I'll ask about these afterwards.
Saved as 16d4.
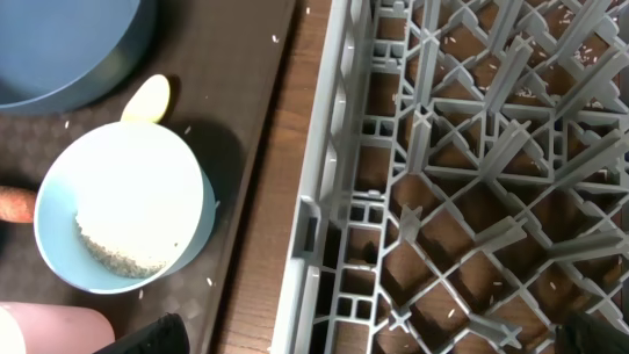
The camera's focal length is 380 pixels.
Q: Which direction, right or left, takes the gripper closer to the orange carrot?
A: Left.
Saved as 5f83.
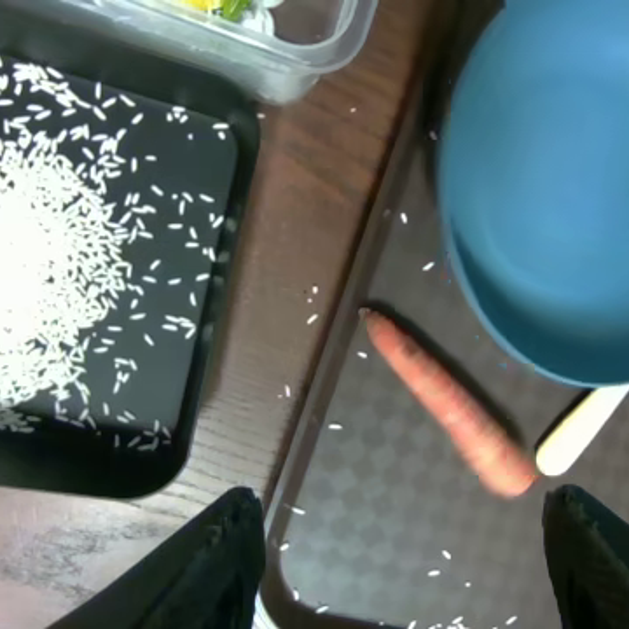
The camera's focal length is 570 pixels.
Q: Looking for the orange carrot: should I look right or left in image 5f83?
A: Right.
